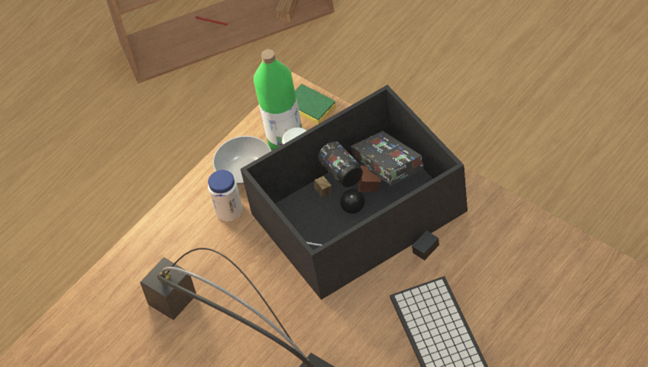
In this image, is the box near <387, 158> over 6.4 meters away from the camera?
Nope
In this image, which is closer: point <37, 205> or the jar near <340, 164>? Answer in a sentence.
Looking at point <37, 205> and the jar near <340, 164>, the camera sits closer to the jar near <340, 164>.
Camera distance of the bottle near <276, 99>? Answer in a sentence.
In camera coordinates, the bottle near <276, 99> has a depth of 3.68 meters.
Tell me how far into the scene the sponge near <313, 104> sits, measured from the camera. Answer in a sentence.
From the viewpoint of this photo, the sponge near <313, 104> is 3.90 meters away.
